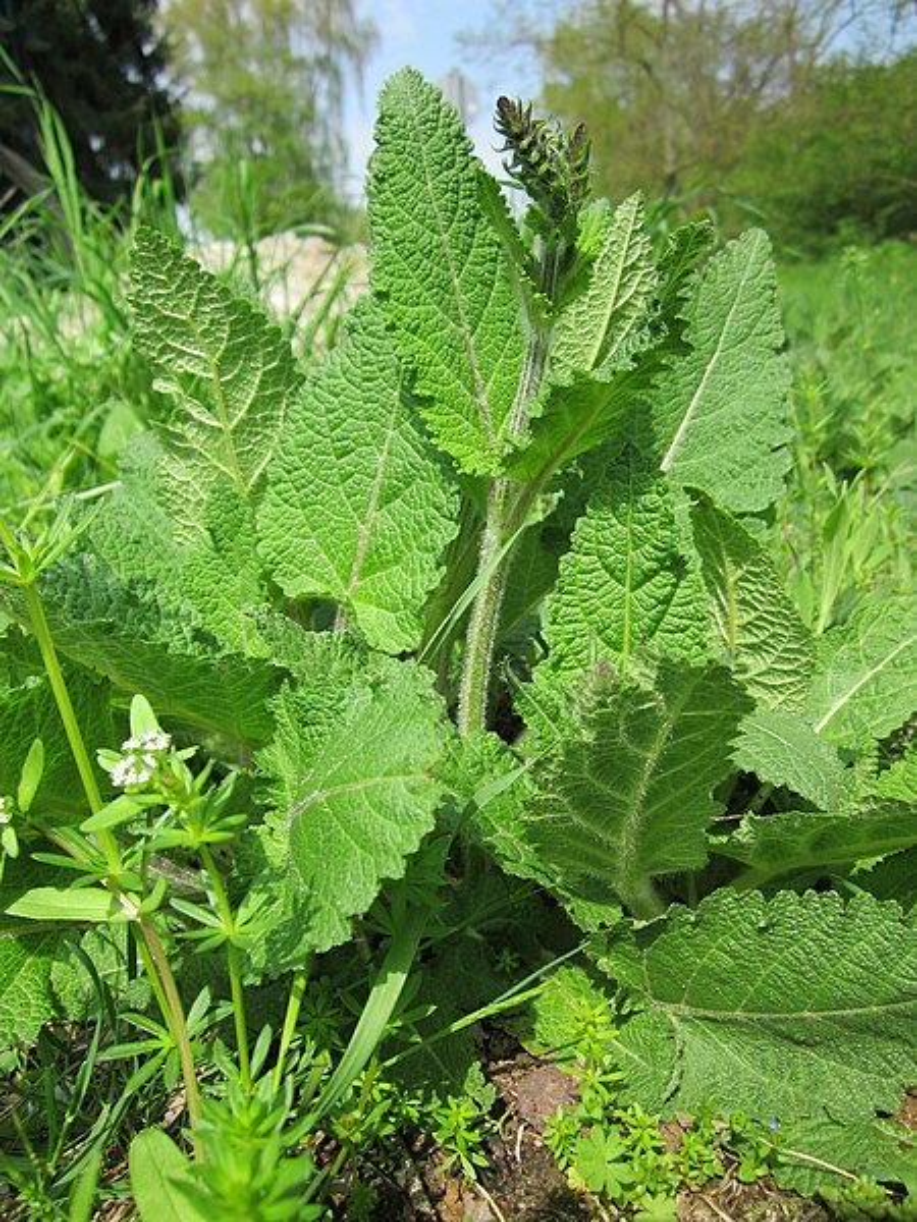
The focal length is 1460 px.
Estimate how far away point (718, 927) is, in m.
0.324
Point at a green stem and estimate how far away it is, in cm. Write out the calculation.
Position in the image: (483, 616)
Opposite edges: (467, 734), (502, 479)
Apparent size = √((502 − 467)² + (734 − 479)²) = 257 px
Actual size ≈ 6.5 cm
Distance from the camera = focal length × actual size ÷ apparent size = 1460 × 6.5 ÷ 257 = 36.9 cm
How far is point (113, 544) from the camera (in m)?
0.405
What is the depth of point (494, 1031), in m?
0.356
